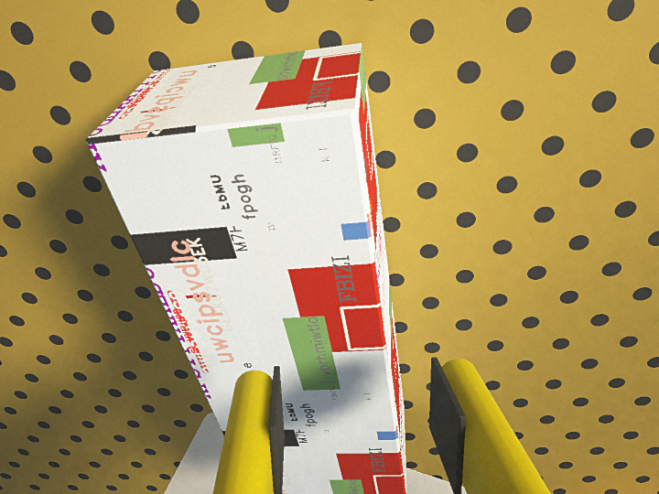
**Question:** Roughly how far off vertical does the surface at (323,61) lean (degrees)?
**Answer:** about 0°

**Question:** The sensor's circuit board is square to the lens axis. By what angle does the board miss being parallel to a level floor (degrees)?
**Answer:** about 38°

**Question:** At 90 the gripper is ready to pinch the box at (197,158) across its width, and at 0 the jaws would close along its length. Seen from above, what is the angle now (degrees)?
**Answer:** about 82°

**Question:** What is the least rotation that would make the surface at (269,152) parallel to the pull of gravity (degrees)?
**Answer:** about 90°

